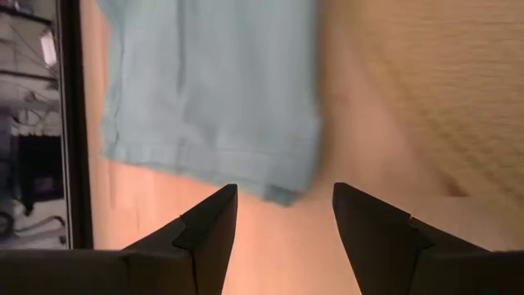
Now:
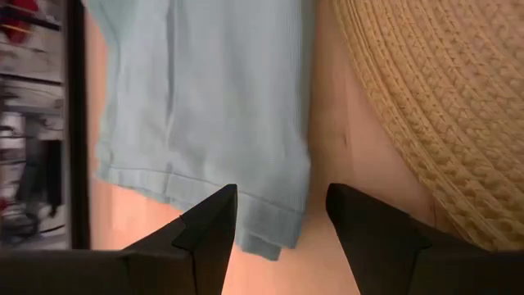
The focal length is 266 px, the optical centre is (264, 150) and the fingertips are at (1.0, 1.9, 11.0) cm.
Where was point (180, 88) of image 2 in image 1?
[191, 64]
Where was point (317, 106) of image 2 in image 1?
[325, 76]
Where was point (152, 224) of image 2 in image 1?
[160, 199]
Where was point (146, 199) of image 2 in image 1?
[155, 174]
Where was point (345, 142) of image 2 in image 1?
[349, 104]
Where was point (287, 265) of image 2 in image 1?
[298, 212]
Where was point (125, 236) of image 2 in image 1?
[131, 214]
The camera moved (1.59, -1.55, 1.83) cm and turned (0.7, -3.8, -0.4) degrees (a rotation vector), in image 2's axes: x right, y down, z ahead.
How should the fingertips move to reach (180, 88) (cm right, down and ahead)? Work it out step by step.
In image 1: (191, 64)
Lens distortion: small
With the camera's turn undone = (191, 64) rotated by (-0.7, 3.8, 0.4) degrees = (210, 68)
Shift in x = 210 - 180 = 30 px
Pixels from centre = 210 - 264 = -54 px
Depth = (focal length * move right - pixels from centre * move ahead) / shift = (266 * 1.59 - (-54) * 1.83) / 30 = (422.94 - (-98.82)) / 30 = 521.76 / 30 = 17.4 cm
Right of the camera = (x - centre x) * depth / focal length = (180 - 264) * 17.4 / 266 = -5.5 cm
Down from the camera = (y - centre y) * depth / focal length = (88 - 150) * 17.4 / 266 = -4.1 cm
From the fingertips = (right, down, depth) - fingertips = (-5.5, -4.1, 17.4) - (1.0, 1.9, 11.0) = (-6.5, -6.0, 6.4) cm
Between the fingers? no
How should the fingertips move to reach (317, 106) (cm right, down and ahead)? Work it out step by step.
In image 1: (325, 76)
Lens distortion: small
With the camera's turn undone = (325, 76) rotated by (-0.7, 3.8, 0.4) degrees = (344, 79)
Shift in x = 344 - 317 = 27 px
Pixels from centre = 344 - 264 = 80 px
Depth = (focal length * move right - pixels from centre * move ahead) / shift = (266 * 1.59 - 80 * 1.83) / 27 = (422.94 - 146.4) / 27 = 276.54 / 27 = 10.2 cm
Right of the camera = (x - centre x) * depth / focal length = (317 - 264) * 10.2 / 266 = 2.0 cm
Down from the camera = (y - centre y) * depth / focal length = (106 - 150) * 10.2 / 266 = -1.7 cm
From the fingertips = (right, down, depth) - fingertips = (2.0, -1.7, 10.2) - (1.0, 1.9, 11.0) = (1.0, -3.6, -0.8) cm
Between the fingers? no
